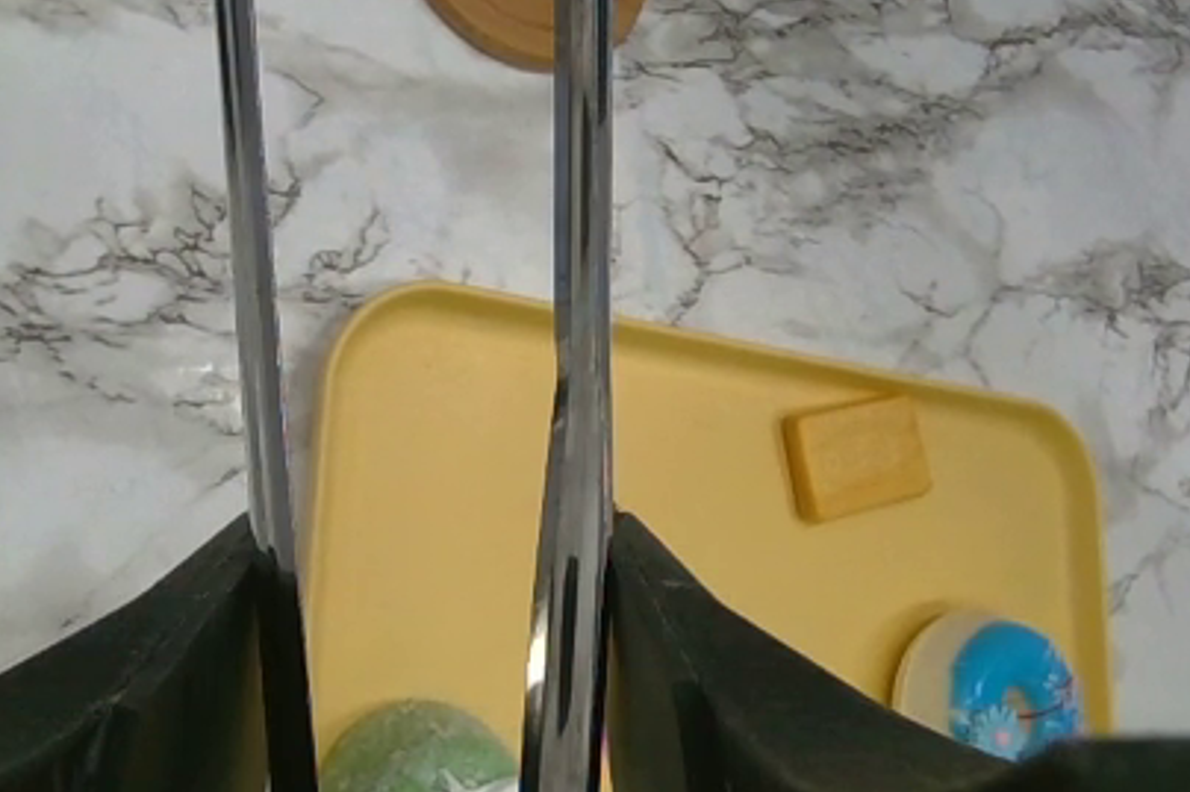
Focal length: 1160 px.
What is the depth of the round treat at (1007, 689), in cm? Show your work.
Actual size ≈ 6.5 cm
Opposite edges: (908, 648), (1082, 720)
Size in pixels = √((1082 - 908)² + (720 - 648)²) = 188 px
Depth = focal length · actual size / size in pixels = 1160 · 6.5 / 188 = 40.1 cm
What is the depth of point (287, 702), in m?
0.138
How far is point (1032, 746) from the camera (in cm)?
36.8
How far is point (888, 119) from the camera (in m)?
0.436
